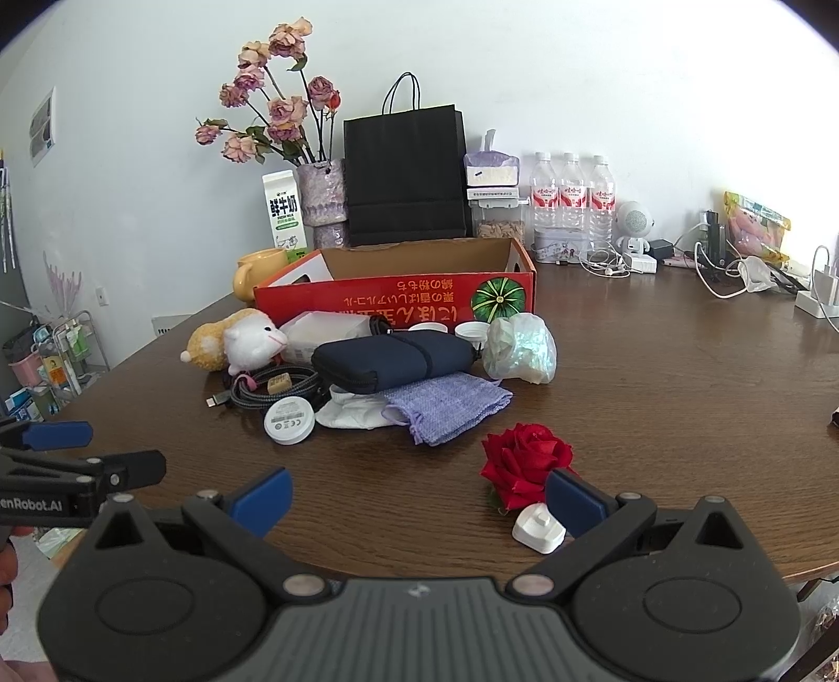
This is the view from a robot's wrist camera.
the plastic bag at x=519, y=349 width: 58 mm
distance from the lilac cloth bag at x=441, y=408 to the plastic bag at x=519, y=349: 80 mm
